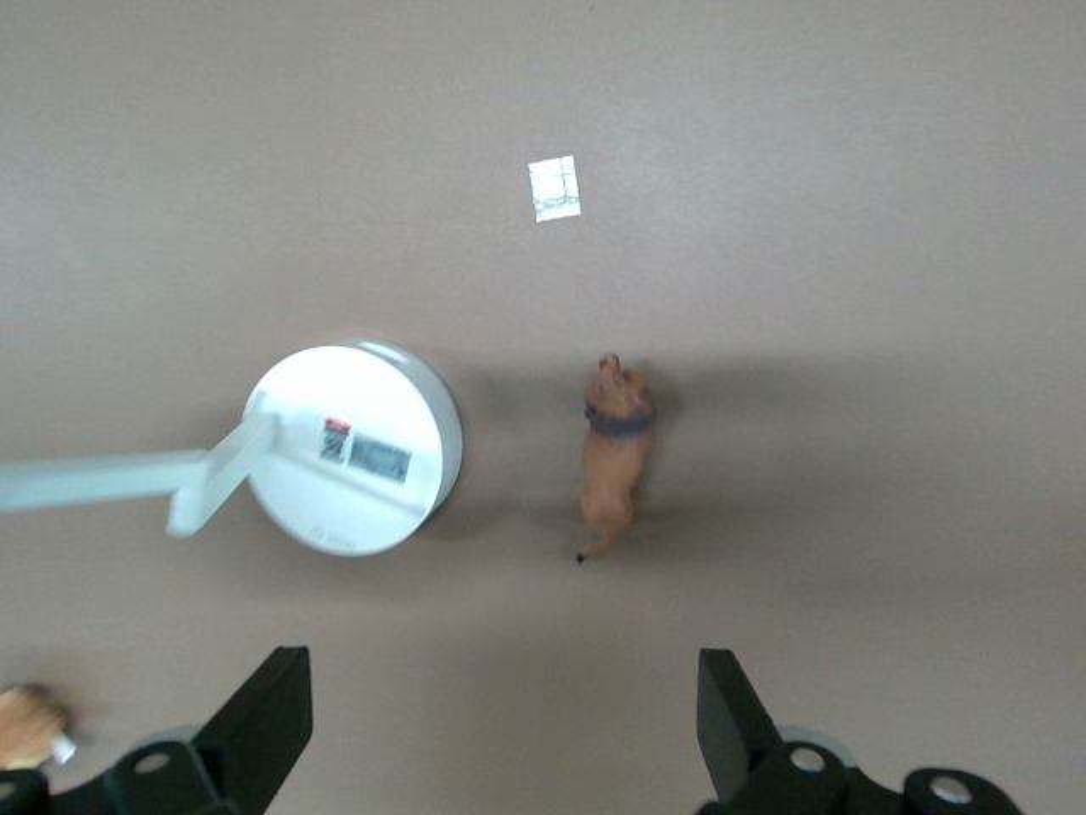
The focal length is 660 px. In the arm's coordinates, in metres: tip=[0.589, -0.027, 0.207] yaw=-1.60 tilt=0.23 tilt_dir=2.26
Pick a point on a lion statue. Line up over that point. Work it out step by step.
Lion statue: at (611, 460)
Going straight down, the gripper lands at: (585, 461)
Gap right in the image ≈ 0.013 m
Gap up in the image ≈ 0.002 m
Image right, in the arm's axes = (cos(yaw), sin(yaw)) = (cos(-1.60), sin(-1.60)) = (-0.029, -1.000)
Image up, in the arm's axes = (-sin(yaw), cos(yaw)) = (1.000, -0.029)
Move = gap right · image right + gap up · image up = 0.013 · (-0.029, -1.000) + 0.002 · (1.000, -0.029) = (0.002, -0.013) m
Goal = tip + move = (0.589, -0.027) + (0.002, -0.013) = (0.591, -0.040) m
Distance to move = √(0.002² + (-0.013)²) = 0.013 m
Already lined up (within 0.02 m)? 0.013 < 0.02, so yes
